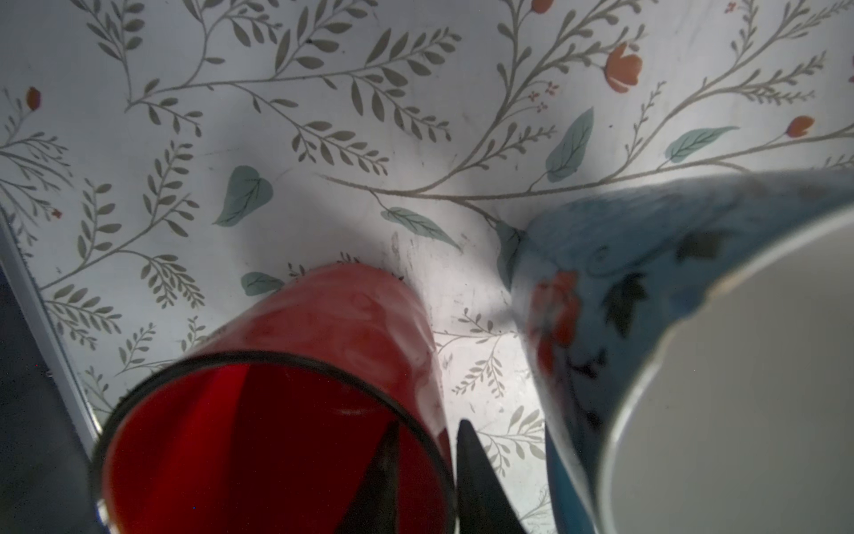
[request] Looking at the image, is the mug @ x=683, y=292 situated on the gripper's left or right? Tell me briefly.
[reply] Should be right.
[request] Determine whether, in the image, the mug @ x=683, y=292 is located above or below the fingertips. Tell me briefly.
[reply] The mug @ x=683, y=292 appears above the fingertips in the image.
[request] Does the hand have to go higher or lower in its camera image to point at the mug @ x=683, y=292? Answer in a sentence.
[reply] It has to go up to point at the mug @ x=683, y=292.
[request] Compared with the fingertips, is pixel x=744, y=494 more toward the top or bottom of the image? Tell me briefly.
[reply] Pixel x=744, y=494 is closer to the bottom edge than the fingertips.
